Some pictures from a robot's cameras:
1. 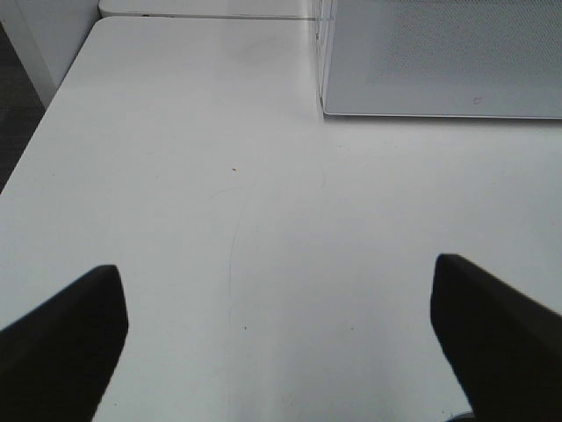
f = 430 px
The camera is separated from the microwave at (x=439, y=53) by 46.1 centimeters.
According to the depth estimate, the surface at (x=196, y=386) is 33.6 centimeters from the camera.
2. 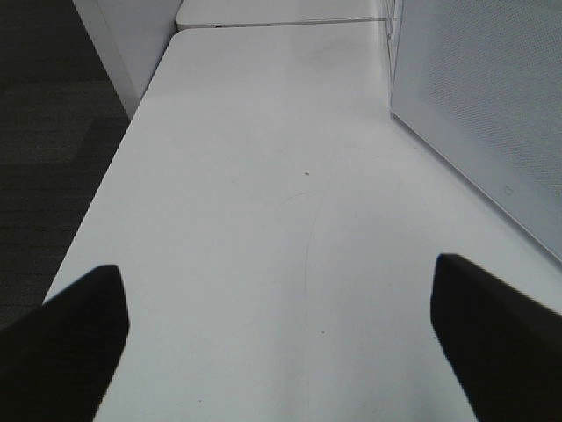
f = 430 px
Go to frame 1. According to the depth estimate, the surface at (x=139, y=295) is 38.6 centimeters from the camera.
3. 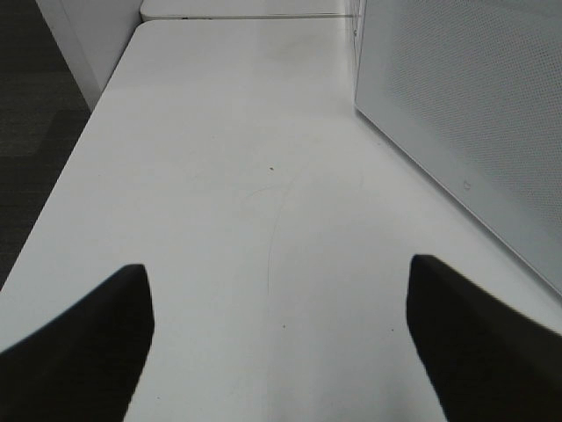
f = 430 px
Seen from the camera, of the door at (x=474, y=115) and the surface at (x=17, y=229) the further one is the surface at (x=17, y=229).
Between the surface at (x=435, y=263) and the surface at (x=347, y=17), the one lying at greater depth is the surface at (x=347, y=17).
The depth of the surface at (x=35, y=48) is 201.2 centimeters.
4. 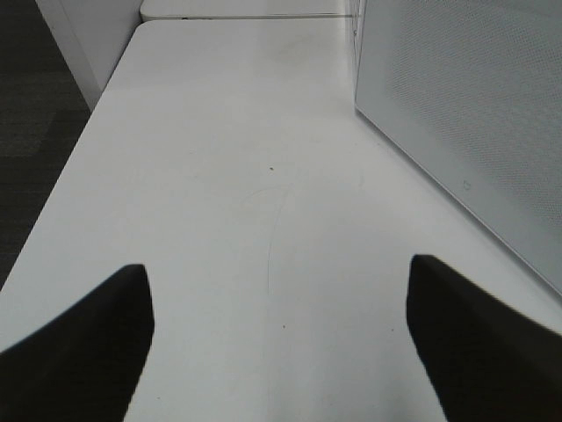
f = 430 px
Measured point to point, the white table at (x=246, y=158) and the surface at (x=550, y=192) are 30.0 centimeters apart.
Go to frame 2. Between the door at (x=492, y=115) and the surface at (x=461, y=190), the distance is 9.6 centimeters.
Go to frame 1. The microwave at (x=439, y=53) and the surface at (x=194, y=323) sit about 36.4 centimeters from each other.
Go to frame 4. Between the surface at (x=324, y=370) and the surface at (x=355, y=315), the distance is 5.4 centimeters.
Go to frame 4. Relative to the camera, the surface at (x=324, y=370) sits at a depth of 34.7 centimeters.
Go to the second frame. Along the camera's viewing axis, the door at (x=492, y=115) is 38.1 centimeters out.
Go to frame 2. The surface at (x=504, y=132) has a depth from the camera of 37.7 centimeters.
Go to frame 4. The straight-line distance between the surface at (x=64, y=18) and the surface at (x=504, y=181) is 49.8 centimeters.
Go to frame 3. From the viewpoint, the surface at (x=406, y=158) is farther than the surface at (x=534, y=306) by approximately 11.9 centimeters.
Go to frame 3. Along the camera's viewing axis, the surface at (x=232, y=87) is 59.1 centimeters out.
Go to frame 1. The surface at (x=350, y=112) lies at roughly 52.3 centimeters from the camera.
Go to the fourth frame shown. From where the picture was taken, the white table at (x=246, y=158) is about 50.3 centimeters away.
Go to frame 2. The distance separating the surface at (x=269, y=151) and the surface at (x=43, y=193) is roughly 133.5 centimeters.
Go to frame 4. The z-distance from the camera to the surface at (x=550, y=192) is 33.9 centimeters.
